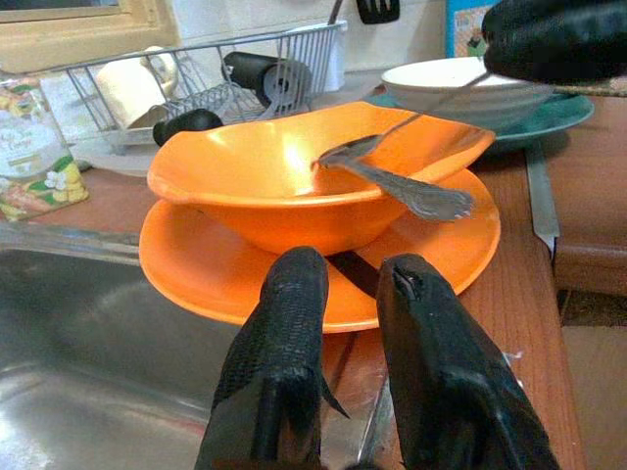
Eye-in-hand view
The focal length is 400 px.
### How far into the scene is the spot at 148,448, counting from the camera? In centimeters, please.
32.4cm

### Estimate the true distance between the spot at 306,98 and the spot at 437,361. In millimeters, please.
568mm

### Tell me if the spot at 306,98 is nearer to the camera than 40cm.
nope

